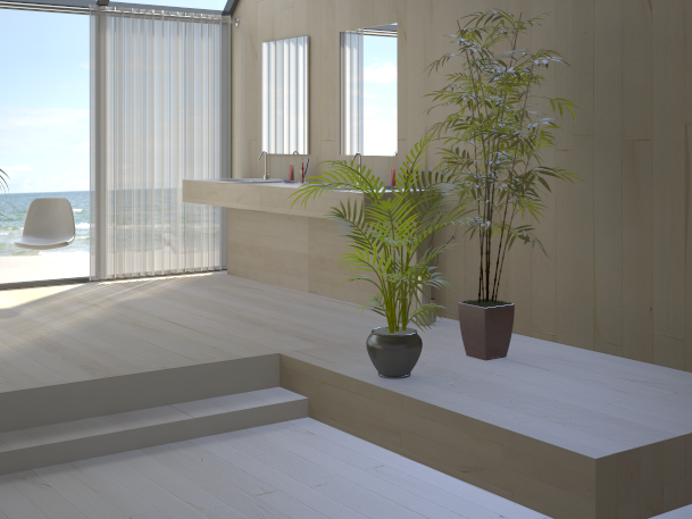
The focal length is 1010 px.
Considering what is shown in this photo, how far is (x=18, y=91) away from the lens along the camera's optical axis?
17.0 metres

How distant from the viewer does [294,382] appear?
5118 millimetres

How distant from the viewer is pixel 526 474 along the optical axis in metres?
3.83

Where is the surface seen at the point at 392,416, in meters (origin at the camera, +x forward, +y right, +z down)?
(4.47, 0.20, 0.67)

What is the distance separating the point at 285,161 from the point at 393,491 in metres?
4.00

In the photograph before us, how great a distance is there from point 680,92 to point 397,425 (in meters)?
2.03

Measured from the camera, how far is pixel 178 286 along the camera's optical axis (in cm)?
752

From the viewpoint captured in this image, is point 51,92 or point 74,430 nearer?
point 74,430

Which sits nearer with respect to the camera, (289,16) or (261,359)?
(261,359)

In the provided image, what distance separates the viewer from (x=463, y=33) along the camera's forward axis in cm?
471

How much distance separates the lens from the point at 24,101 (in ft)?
55.8

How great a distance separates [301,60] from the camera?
7.30 m

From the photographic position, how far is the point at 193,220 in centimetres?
803

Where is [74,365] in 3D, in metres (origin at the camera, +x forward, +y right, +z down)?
(4.96, -1.31, 0.51)

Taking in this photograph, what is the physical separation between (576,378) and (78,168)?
14.2 meters

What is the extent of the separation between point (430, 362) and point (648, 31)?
76.2 inches

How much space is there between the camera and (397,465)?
4.32 metres

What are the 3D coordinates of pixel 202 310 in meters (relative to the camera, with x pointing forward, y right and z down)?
(6.49, -0.91, 0.32)

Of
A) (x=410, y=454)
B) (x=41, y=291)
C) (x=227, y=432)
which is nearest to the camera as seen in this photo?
(x=410, y=454)

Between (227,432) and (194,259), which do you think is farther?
(194,259)

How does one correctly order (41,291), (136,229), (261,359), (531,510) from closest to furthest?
1. (531,510)
2. (261,359)
3. (41,291)
4. (136,229)

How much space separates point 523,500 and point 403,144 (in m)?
3.05

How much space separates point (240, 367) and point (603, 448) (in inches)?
80.1
